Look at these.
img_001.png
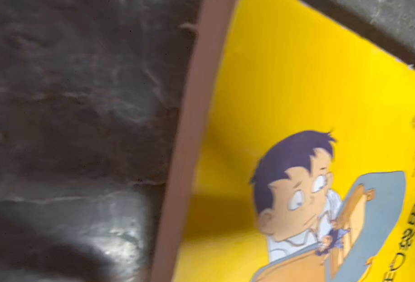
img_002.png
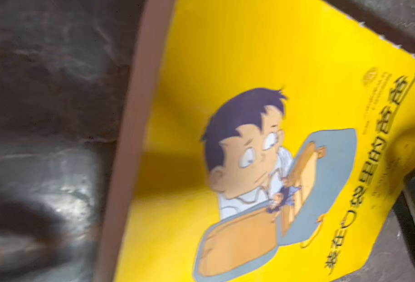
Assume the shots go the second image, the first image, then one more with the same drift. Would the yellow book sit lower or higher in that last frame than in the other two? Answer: lower
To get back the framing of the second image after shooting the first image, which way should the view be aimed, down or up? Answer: down
